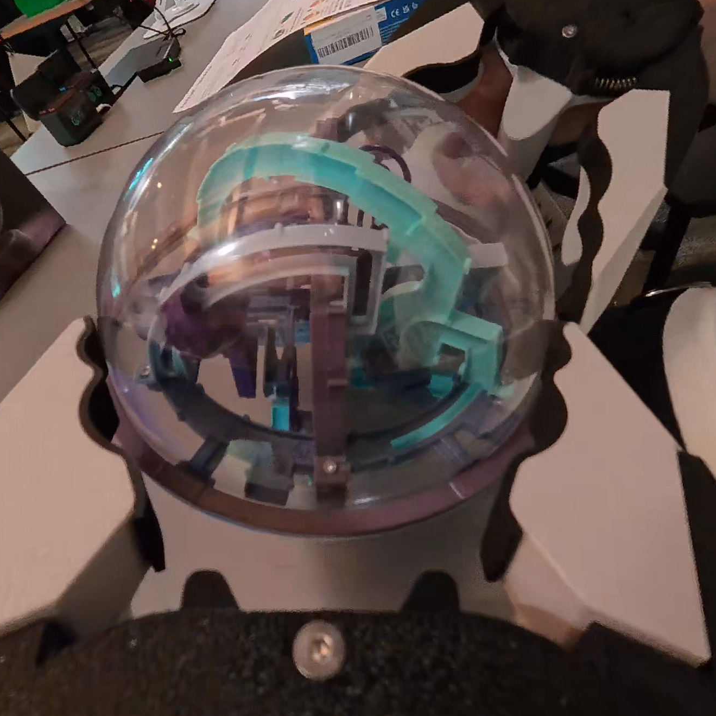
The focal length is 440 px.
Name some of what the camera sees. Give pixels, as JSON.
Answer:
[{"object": "clear plastic maze sphere", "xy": [323, 302]}]

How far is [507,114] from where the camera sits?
0.21m

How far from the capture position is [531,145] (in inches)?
8.61

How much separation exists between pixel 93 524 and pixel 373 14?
1.975 feet

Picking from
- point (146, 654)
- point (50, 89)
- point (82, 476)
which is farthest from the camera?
point (50, 89)

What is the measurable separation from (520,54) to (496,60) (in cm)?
2.0

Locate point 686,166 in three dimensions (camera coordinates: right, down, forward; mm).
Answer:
(235, -139, 337)

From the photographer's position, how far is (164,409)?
109 millimetres

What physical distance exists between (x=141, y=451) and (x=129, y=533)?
0.05 meters

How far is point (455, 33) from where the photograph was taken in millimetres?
193

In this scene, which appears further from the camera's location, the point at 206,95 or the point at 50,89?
the point at 50,89

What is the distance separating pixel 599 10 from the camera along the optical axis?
0.19 metres

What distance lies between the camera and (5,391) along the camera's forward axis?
318mm

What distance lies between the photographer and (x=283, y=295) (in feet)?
0.33

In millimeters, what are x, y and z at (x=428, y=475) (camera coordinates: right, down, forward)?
(17, 30, 116)

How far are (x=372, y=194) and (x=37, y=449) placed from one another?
8.8cm

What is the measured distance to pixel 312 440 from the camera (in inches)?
4.26
